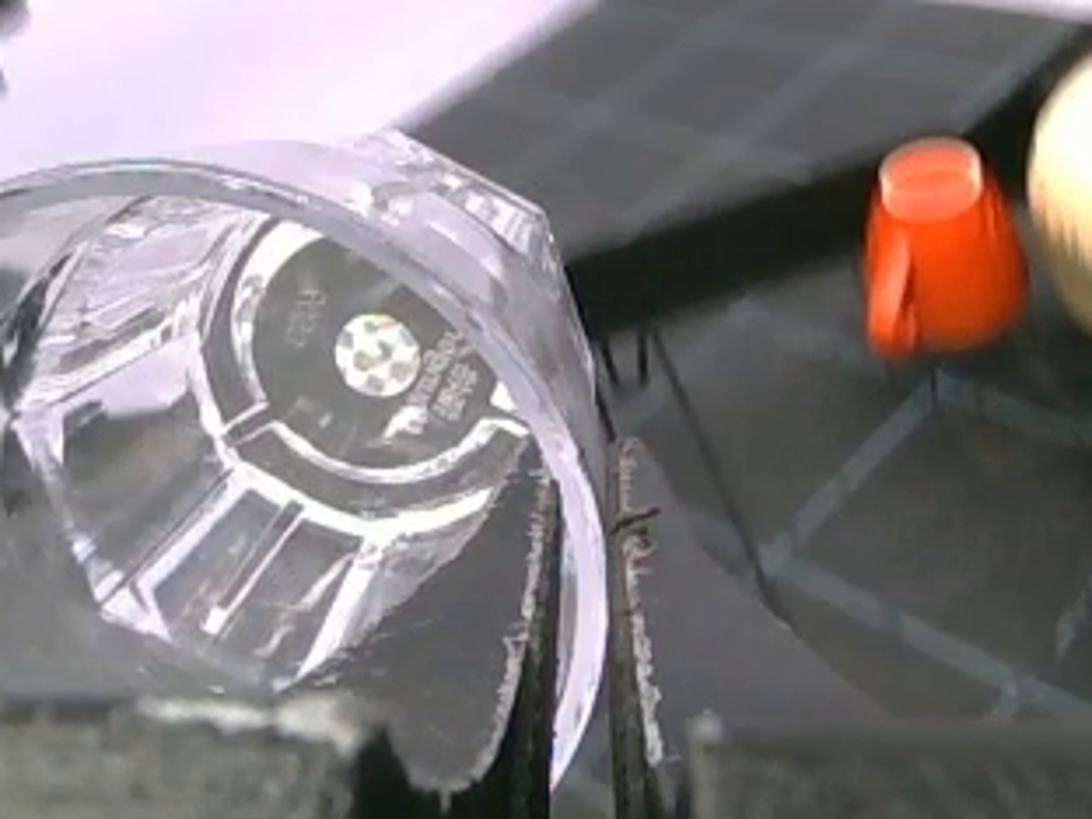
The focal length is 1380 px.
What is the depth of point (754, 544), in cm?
50.7
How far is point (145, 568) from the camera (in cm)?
16.9
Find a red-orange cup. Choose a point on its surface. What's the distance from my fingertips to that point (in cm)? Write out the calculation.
Where the fingertips would meet: pixel (585, 485), depth: about 14.9 cm
Red-orange cup: pixel (943, 260), depth: about 51.3 cm
Ahead = object depth - fingertip depth = 51.3 - 14.9 = 36.4 cm
Right of the fingertips: about 12.7 cm
Down from the fingertips: about -4.0 cm
Distance = sqrt(ahead^2 + right^2 + down^2) = sqrt(36.4^2 + 12.7^2 + (-4.0)^2) = 38.8 cm
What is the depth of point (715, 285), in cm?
57.8
